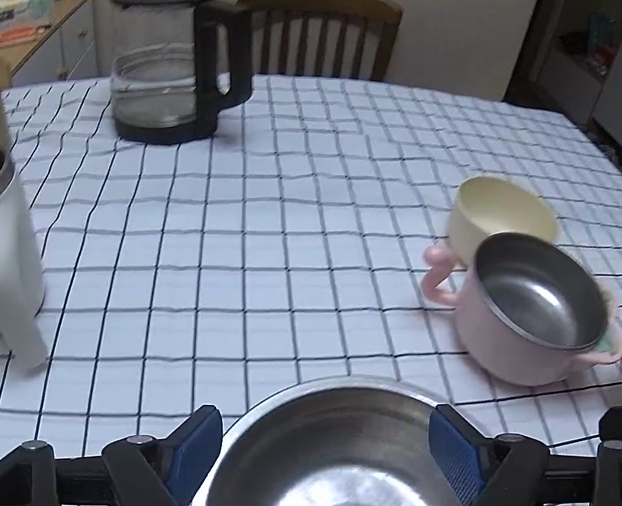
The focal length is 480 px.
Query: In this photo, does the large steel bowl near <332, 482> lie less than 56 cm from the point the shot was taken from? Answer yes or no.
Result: Yes.
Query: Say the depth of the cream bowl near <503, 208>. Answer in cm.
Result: In camera coordinates, the cream bowl near <503, 208> has a depth of 50.0 cm.
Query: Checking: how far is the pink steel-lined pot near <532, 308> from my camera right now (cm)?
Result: The z-distance from the camera to the pink steel-lined pot near <532, 308> is 39.2 cm.
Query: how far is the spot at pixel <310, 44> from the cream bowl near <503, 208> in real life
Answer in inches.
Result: The straight-line distance between the cream bowl near <503, 208> and the spot at pixel <310, 44> is 39.5 in.
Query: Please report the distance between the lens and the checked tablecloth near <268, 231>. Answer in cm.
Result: From the viewpoint of this photo, the checked tablecloth near <268, 231> is 46.2 cm away.
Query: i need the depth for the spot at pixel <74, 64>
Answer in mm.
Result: Measured from the camera, the spot at pixel <74, 64> is 1009 mm away.
